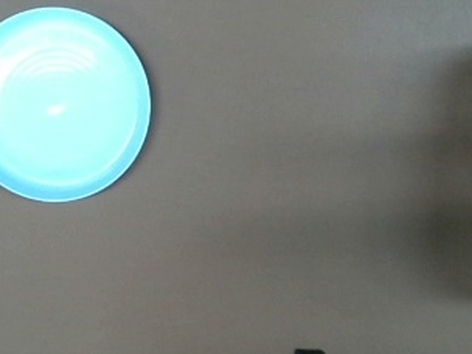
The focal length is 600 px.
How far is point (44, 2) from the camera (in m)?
0.584
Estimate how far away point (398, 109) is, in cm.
58.3
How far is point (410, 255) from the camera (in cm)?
59.7
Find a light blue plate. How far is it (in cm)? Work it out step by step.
Pixel: (52, 90)
Edges: (54, 8), (54, 201)
Apparent span = 201 − 8 = 193 px
Real span ≈ 18.5 cm
Depth = focal length × real span / apparent span = 600 × 18.5 / 193 = 57.5 cm
